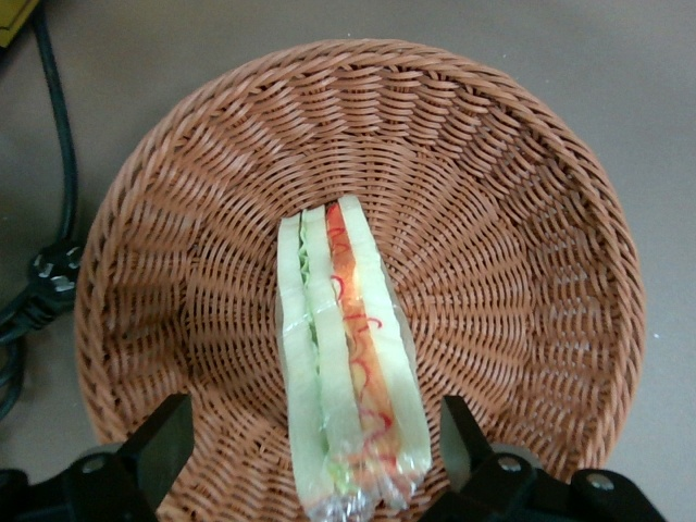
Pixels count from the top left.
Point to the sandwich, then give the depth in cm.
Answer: (343, 348), 17 cm
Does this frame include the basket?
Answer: yes
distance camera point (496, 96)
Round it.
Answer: 22 cm
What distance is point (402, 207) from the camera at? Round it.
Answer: 26 cm
